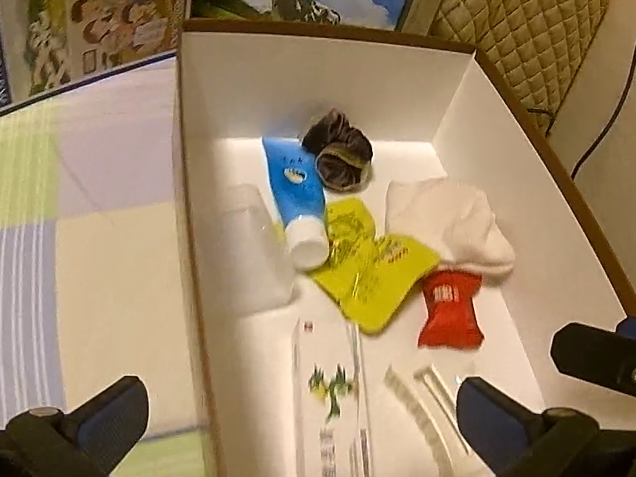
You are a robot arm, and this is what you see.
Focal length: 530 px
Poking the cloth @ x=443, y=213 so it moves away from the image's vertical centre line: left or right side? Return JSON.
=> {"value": "left"}
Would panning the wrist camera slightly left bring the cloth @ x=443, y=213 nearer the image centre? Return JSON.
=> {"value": "no"}
